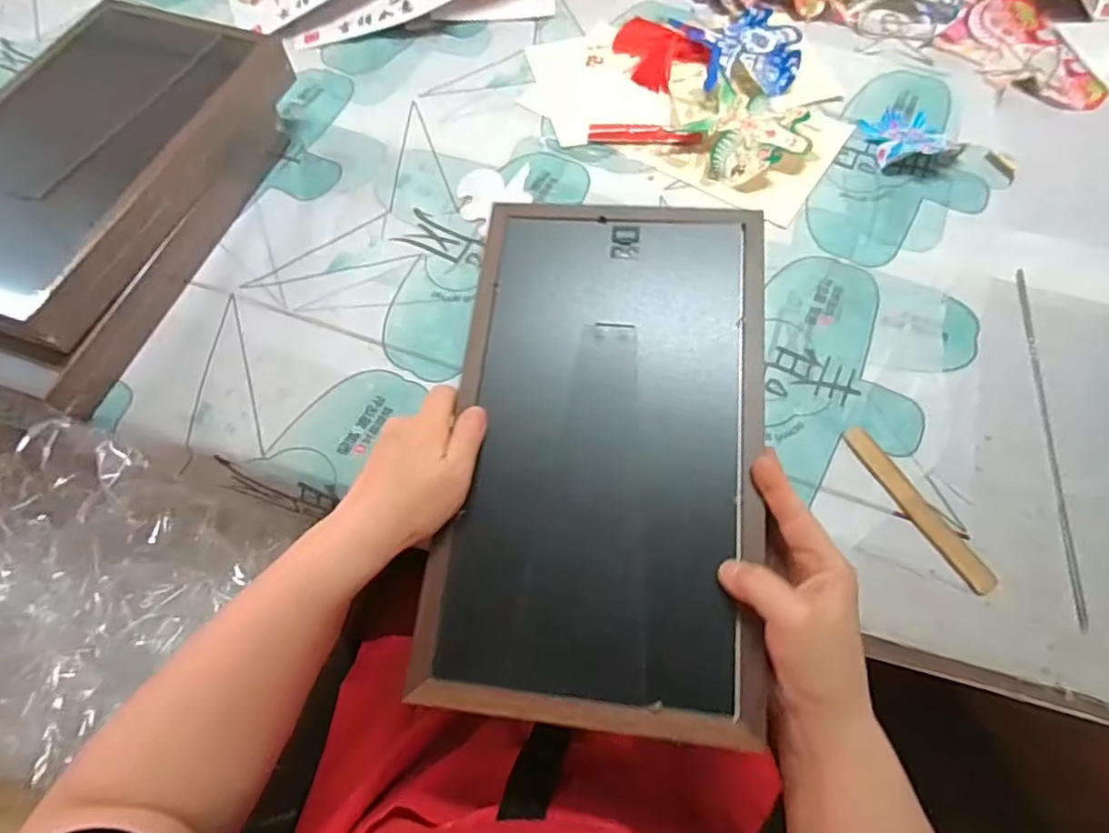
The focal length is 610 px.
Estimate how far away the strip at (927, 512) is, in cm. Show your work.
Edges: (847, 430), (991, 590)
Physical span ≈ 16.3 cm
Span in pixels = √((991 - 847)² + (590 - 430)²) = 215 px
Depth = focal length · physical span / span in pixels = 610 · 16.3 / 215 = 46.2 cm
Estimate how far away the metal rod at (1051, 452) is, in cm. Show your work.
Edges: (1020, 269), (1085, 632)
Physical span ≈ 29.8 cm
Span in pixels = √((1085 - 1020)² + (632 - 269)²) = 369 px
Depth = focal length · physical span / span in pixels = 610 · 29.8 / 369 = 49.3 cm
